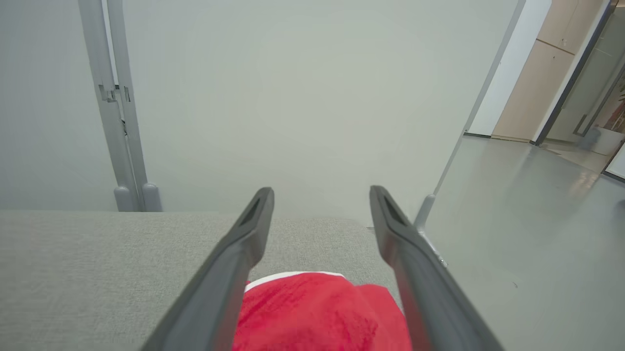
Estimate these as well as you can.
From where this photo was taken, how far away is the garment near (317, 317)?
220mm
i need the depth for the spot at pixel (66, 330)
219mm
The spot at pixel (563, 101) and the spot at pixel (258, 211): which is further from the camera?
the spot at pixel (563, 101)
Tell me the distance from the viewpoint to the spot at pixel (162, 113).
591mm
Of the spot at pixel (272, 65) and the spot at pixel (563, 189), which has the smaller depth?
the spot at pixel (272, 65)
What's the camera's distance to the spot at pixel (74, 20)?
458mm
Please compute the straight-line distance between the spot at pixel (563, 189) and the garment near (317, 317).
2944mm
